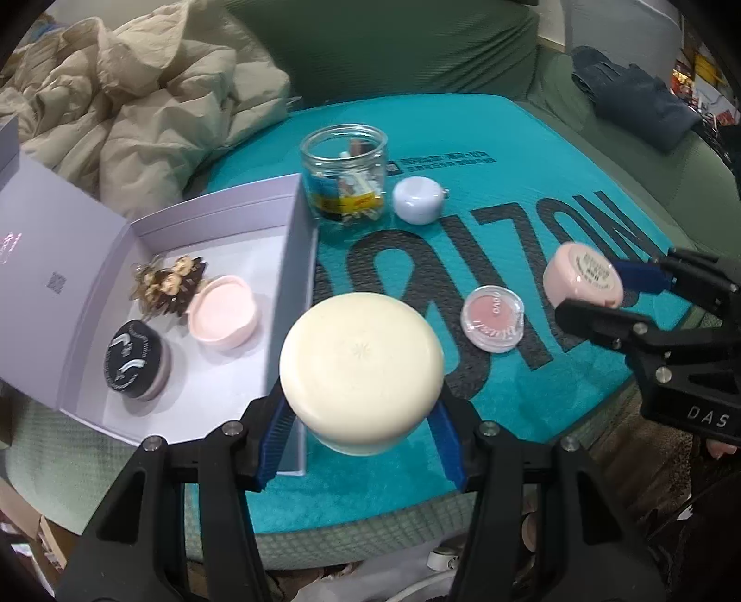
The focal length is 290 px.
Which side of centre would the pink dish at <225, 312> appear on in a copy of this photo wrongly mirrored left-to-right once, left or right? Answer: Right
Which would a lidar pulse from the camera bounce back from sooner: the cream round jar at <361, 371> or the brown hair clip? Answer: The cream round jar
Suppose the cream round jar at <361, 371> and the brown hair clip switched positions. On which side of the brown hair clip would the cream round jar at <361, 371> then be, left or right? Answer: Left
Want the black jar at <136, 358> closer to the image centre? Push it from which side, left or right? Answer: Left
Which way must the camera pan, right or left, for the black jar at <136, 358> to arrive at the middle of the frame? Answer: Left
